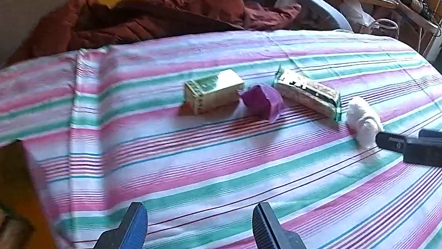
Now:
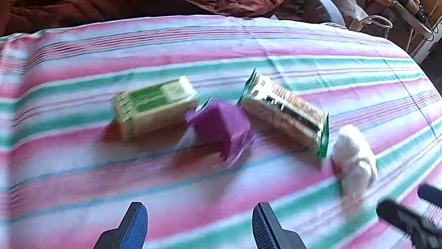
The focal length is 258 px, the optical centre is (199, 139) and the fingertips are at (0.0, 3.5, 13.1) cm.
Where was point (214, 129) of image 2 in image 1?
[259, 100]
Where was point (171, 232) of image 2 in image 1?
[235, 170]
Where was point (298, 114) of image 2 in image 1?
[316, 92]
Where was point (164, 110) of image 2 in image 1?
[223, 90]
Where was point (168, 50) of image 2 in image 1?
[215, 56]
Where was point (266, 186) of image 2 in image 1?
[299, 141]
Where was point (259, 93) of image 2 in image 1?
[285, 79]
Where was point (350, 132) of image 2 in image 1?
[357, 101]
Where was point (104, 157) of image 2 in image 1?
[180, 126]
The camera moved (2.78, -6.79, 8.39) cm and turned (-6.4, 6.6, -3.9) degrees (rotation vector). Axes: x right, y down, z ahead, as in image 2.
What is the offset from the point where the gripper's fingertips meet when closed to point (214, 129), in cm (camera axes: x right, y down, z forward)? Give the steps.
Same point in image 1: (259, 100)
Lens distortion: small
Without the rotation = (259, 100) rotated by (6.4, -6.6, 3.9) degrees = (233, 74)
Parallax in y = 74 - 129 = -55 px
Pixels from centre = 74 - 139 = -65 px
Depth = (focal length * move down - pixels from centre * move ahead) / parallax = (258 * (-6.79) - (-65) * 8.39) / (-55) = (-1751.82 - (-545.35)) / (-55) = -1206.47 / (-55) = 21.9 cm
Right of the camera = (x - centre x) * depth / focal length = (214 - 199) * 21.9 / 258 = 1.3 cm
Down from the camera = (y - centre y) * depth / focal length = (129 - 139) * 21.9 / 258 = -0.8 cm
Offset = (right, down, depth) - fingertips = (1.3, -0.8, 21.9) - (0.0, 3.5, 13.1) = (1.3, -4.3, 8.8) cm
Would closing now pinch that exact spot? no
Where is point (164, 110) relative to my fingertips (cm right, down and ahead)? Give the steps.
Same point in image 1: (223, 90)
Lens distortion: small
Without the rotation = (223, 90) rotated by (6.4, -6.6, 3.9) degrees = (198, 60)
Parallax in y = 60 - 110 = -50 px
Pixels from centre = 60 - 139 = -79 px
Depth = (focal length * move down - pixels from centre * move ahead) / parallax = (258 * (-6.79) - (-79) * 8.39) / (-50) = (-1751.82 - (-662.81)) / (-50) = -1089.01 / (-50) = 21.8 cm
Right of the camera = (x - centre x) * depth / focal length = (164 - 199) * 21.8 / 258 = -3.0 cm
Down from the camera = (y - centre y) * depth / focal length = (110 - 139) * 21.8 / 258 = -2.5 cm
Offset = (right, down, depth) - fingertips = (-3.0, -2.5, 21.8) - (0.0, 3.5, 13.1) = (-3.0, -6.0, 8.7) cm
Would closing now pinch that exact spot? no
